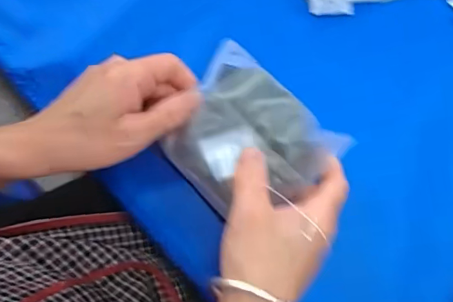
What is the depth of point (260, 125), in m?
0.300
